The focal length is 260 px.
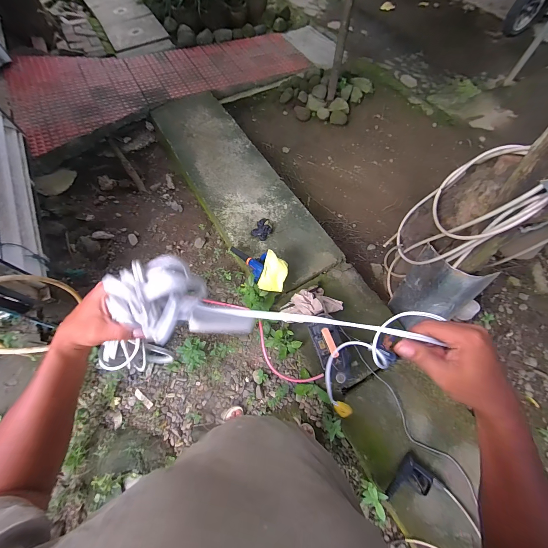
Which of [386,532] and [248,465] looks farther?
[386,532]

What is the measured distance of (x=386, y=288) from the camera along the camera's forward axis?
65.98 inches

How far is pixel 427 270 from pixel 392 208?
0.894 meters

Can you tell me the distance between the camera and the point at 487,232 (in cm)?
101.5

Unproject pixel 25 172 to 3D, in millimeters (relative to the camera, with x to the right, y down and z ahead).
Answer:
(-1610, -657, 1701)

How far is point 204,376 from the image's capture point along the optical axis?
147.0 centimetres

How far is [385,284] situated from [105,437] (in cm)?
177.9

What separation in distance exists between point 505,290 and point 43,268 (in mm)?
2713

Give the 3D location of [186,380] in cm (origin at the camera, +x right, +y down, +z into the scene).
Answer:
(-49.0, 59.3, 146.6)

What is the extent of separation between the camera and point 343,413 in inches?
27.51

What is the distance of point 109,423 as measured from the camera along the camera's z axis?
1.371m

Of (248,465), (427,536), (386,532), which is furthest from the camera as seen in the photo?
(386,532)

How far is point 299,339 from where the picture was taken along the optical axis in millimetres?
1461

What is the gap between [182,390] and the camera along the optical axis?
144.4cm

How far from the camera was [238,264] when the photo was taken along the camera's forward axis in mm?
1759

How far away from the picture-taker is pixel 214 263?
1.785 metres

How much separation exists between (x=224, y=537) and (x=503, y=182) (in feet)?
4.242

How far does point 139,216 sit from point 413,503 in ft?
7.746

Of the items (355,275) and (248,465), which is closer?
(248,465)

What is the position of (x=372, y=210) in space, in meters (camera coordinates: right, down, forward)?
(0.771, -0.499, 2.050)

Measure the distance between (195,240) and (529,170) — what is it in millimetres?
1705

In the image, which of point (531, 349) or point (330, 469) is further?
point (531, 349)

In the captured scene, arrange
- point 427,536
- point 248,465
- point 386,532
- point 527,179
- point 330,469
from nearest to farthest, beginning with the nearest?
point 248,465, point 330,469, point 527,179, point 427,536, point 386,532
